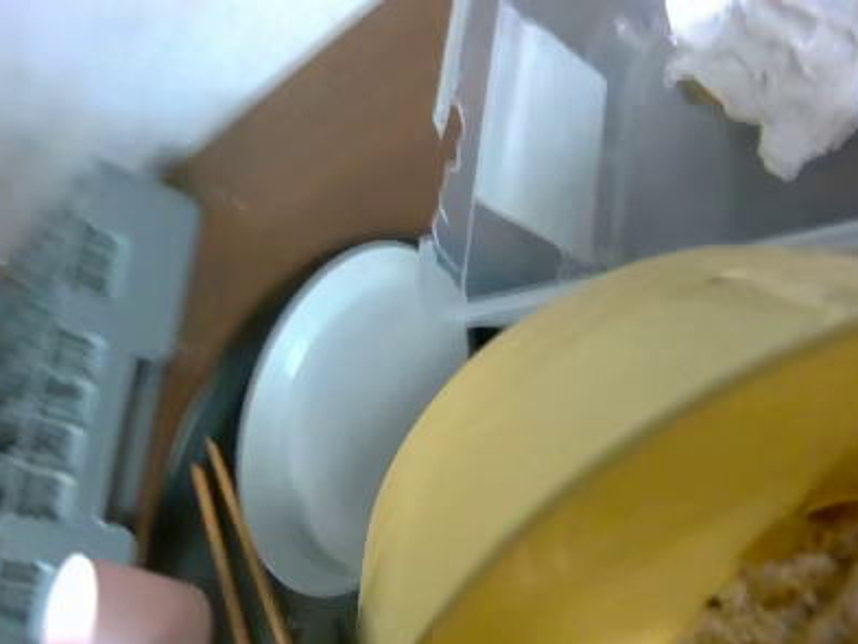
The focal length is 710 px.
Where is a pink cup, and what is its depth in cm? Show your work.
Pixel: (127, 618)
Opposite edges: (42, 623), (210, 623)
Size in pixels = 210 - 42 = 168 px
Actual size ≈ 10.5 cm
Distance from the camera = focal length · actual size / size in pixels = 710 · 10.5 / 168 = 44.4 cm
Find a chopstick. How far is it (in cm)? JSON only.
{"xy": [215, 450], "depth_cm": 50.9}
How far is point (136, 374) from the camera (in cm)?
61.9
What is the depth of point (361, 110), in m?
0.49
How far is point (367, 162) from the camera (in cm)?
46.8
